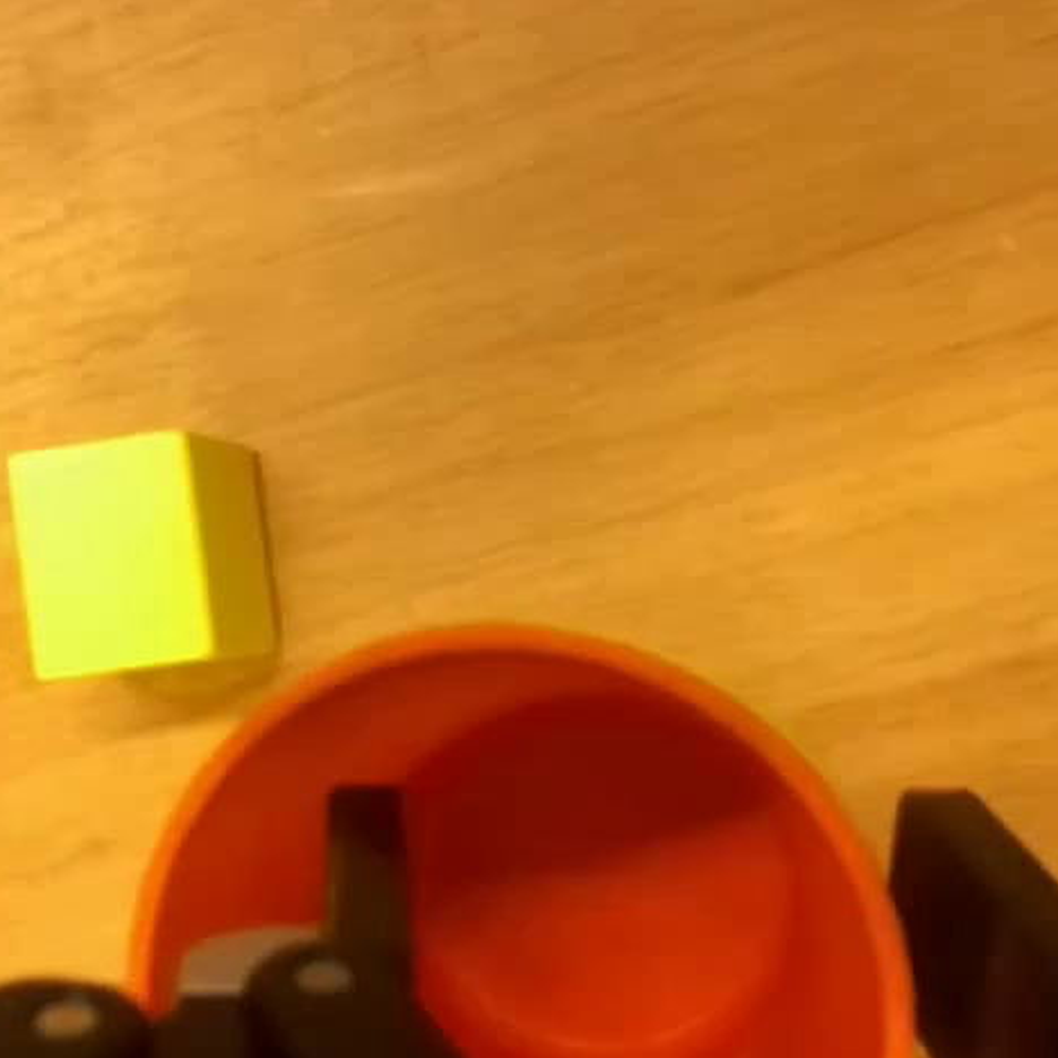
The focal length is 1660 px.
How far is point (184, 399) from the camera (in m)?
0.274
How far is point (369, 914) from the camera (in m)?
0.137
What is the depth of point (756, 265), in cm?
26.1
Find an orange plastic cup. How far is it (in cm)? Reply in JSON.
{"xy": [661, 959], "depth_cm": 20.4}
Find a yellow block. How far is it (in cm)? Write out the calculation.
Position in the image: (139, 507)
Endpoints: (21, 567), (264, 536)
Size in pixels = √((264 - 21)² + (567 - 536)²) = 245 px
Real size ≈ 3.9 cm
Distance from the camera = focal length · real size / size in pixels = 1660 · 3.9 / 245 = 26.4 cm
